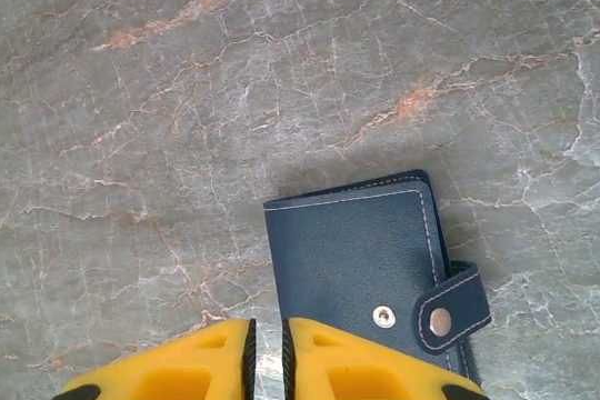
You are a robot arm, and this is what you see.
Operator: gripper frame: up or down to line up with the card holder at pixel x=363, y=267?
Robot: Down
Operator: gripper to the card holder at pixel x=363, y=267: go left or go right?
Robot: Right
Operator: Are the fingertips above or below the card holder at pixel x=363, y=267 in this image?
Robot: Below
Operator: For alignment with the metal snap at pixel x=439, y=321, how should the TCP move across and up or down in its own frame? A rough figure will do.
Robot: 6 cm to the right, then 4 cm down
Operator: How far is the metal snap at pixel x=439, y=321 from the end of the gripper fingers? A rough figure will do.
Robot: Around 8 cm
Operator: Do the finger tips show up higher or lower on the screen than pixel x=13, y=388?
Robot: Higher
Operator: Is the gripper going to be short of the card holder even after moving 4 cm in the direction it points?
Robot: Yes
